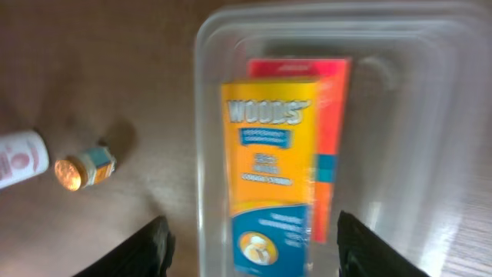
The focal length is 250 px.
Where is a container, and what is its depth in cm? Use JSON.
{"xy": [24, 160], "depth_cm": 33.5}
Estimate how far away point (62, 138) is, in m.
0.345
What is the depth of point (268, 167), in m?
0.153
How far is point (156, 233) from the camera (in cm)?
7.8
